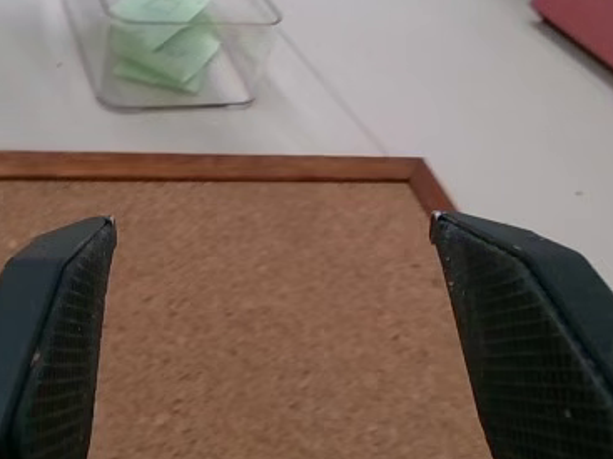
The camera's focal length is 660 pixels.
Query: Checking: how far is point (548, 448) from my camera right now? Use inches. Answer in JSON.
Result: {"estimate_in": 3.0}
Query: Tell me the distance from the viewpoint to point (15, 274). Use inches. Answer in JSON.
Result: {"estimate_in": 2.9}
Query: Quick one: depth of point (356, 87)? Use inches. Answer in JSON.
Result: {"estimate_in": 16.9}
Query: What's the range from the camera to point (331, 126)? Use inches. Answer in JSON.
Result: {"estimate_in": 15.3}
